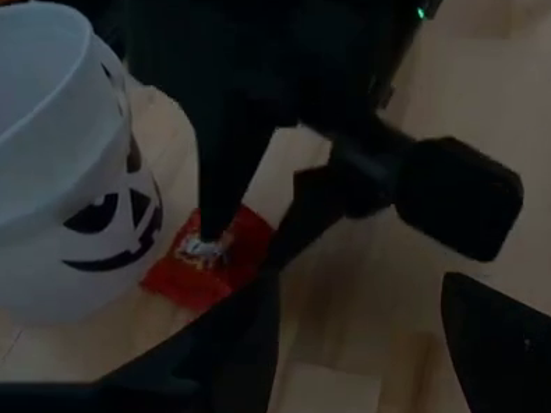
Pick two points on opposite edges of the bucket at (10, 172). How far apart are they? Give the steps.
Actual size ~ 16.2 cm
Opposite edges: (20, 4), (20, 317)
Size in pixels = 317 - 4 = 313 px
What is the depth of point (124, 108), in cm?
21.7
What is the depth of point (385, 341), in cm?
20.7
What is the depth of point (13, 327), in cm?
25.0
